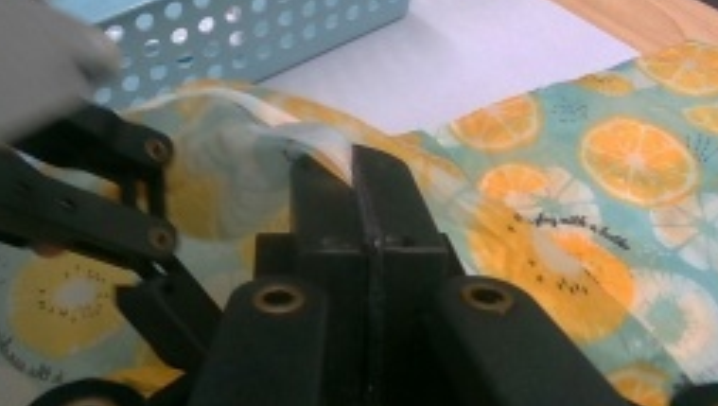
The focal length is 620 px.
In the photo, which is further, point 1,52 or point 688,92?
point 688,92

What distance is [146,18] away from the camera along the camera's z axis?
0.904 feet

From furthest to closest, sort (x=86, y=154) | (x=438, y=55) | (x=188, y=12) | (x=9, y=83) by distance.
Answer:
(x=438, y=55) > (x=188, y=12) > (x=86, y=154) > (x=9, y=83)

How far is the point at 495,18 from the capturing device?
1.259ft

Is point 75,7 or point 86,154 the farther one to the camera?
point 75,7

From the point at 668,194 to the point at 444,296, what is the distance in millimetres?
256

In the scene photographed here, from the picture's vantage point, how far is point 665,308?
262mm

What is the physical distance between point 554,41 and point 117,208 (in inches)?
11.93

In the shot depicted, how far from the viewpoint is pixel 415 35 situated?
0.373 metres

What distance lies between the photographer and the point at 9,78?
0.262ft

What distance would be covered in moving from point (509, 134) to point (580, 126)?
36 mm

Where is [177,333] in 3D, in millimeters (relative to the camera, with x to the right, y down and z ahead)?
(-44, 31, 146)

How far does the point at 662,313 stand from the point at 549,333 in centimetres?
21.7

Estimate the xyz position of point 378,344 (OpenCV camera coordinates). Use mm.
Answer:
(2, 18, 83)

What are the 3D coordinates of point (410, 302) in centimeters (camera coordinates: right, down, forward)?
(0.6, 1.3, 8.2)

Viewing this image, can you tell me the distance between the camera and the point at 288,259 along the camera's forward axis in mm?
88

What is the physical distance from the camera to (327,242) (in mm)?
83

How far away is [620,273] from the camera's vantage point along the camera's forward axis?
0.271m

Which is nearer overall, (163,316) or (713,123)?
(163,316)

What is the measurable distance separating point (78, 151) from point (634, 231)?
0.236 m

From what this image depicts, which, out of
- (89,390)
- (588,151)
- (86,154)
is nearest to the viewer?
(89,390)

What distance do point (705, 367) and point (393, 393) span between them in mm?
208

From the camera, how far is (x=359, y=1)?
1.133 ft
